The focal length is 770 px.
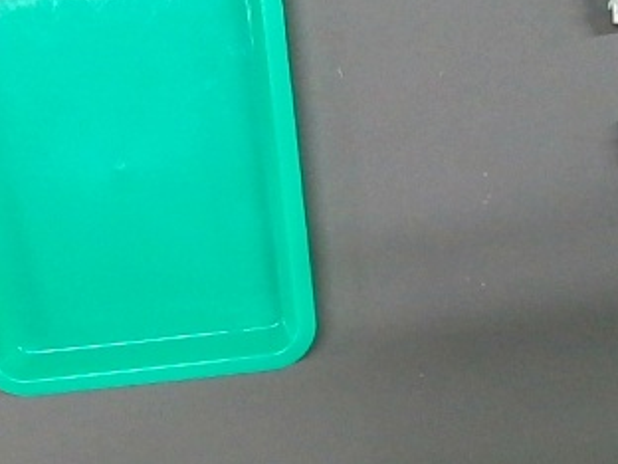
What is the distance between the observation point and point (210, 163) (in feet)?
1.877

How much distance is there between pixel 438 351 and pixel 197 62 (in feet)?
0.959

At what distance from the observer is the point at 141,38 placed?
0.549 meters

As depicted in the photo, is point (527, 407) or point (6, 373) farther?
point (527, 407)

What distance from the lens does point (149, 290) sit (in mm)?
593

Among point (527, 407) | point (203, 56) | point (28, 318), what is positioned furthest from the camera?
point (527, 407)

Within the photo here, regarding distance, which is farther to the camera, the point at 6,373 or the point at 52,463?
the point at 52,463

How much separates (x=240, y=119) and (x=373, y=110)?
0.097 meters

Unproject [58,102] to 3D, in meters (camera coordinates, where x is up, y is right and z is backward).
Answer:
(0.094, -0.182, -0.556)

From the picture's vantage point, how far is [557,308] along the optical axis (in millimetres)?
615

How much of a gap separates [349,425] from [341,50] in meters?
0.298

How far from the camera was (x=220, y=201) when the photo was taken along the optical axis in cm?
57.9

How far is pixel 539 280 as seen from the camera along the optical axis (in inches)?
23.95

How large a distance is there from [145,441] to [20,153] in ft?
0.829

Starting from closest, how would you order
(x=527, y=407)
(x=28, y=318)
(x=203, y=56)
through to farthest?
(x=203, y=56)
(x=28, y=318)
(x=527, y=407)

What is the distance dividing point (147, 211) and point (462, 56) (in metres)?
0.257

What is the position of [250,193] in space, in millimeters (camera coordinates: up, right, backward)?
(28, -44, -578)

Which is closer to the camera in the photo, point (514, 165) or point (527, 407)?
point (514, 165)

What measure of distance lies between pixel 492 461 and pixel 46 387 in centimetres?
37.3

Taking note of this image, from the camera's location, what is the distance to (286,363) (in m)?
0.584

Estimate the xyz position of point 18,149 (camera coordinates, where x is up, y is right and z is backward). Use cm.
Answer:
(6.1, -21.5, -56.3)

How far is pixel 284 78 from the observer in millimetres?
533

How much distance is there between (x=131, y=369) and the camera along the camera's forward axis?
1.902ft
